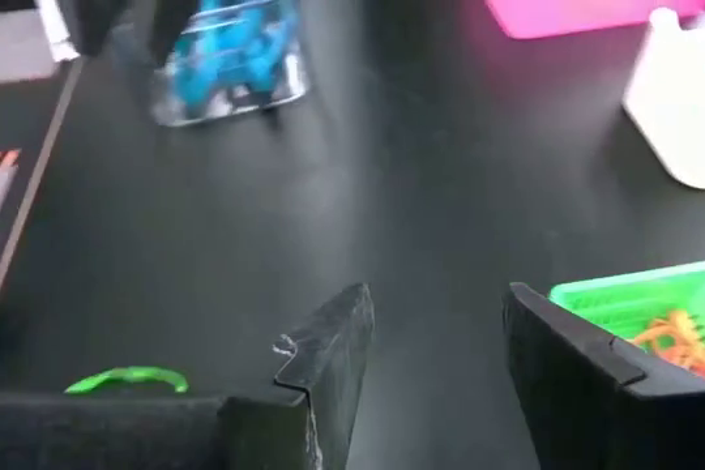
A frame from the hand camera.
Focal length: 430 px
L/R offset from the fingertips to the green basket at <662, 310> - Right: 152 mm
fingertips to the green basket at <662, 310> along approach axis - 135 mm
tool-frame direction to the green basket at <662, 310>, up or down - Down
